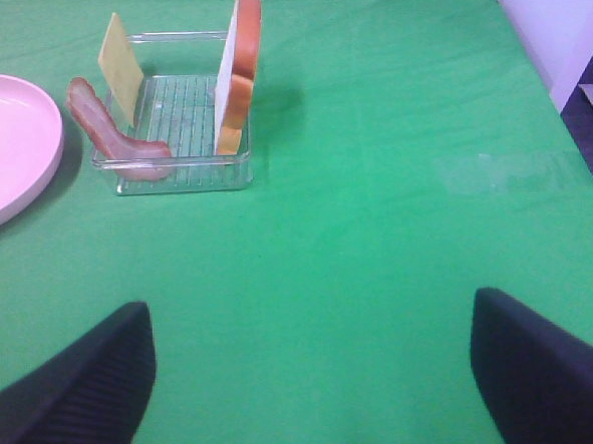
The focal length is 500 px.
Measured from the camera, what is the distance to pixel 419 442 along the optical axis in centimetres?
33.4

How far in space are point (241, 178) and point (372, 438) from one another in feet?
0.79

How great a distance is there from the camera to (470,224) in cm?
43.8

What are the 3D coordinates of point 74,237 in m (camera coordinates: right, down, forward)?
(-0.185, 0.012, 0.427)

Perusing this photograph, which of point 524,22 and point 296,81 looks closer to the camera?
point 296,81

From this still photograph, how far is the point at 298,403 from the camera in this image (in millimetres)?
348

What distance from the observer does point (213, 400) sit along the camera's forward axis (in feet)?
1.14

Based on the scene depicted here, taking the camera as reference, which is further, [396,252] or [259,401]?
[396,252]

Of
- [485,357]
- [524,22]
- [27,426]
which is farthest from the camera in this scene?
[524,22]

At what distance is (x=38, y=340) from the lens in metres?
0.37

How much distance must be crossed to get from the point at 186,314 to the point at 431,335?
7.28 inches

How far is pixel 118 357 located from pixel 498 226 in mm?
398

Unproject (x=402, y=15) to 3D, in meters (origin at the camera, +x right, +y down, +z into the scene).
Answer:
(0.136, -0.265, 0.634)

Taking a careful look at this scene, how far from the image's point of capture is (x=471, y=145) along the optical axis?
496mm

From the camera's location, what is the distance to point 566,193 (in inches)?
18.13

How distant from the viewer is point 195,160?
1.408ft

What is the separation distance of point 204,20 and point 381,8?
0.752 ft

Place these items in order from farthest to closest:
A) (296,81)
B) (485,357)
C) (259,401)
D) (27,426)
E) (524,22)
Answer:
(524,22) > (296,81) > (259,401) > (485,357) > (27,426)

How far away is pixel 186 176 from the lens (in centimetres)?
45.2

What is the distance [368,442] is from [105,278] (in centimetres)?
23.2

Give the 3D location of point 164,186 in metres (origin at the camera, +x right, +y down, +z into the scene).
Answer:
(-0.120, -0.032, 0.456)

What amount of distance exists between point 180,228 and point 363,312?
171 mm

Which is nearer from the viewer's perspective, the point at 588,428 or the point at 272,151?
the point at 588,428
